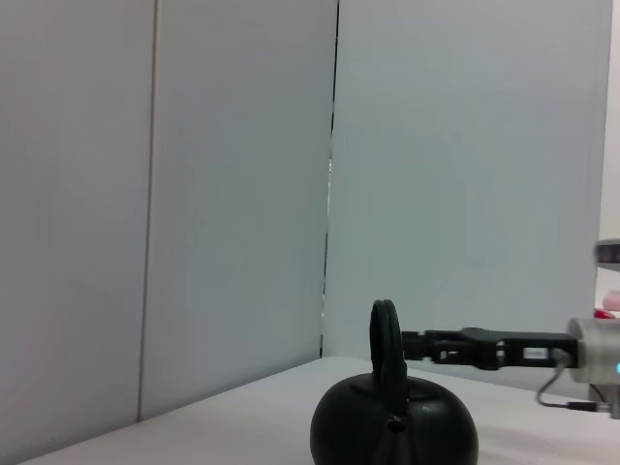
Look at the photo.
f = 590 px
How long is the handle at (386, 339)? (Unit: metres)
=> about 0.082 metres
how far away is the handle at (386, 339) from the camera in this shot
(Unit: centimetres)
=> about 42.8 centimetres
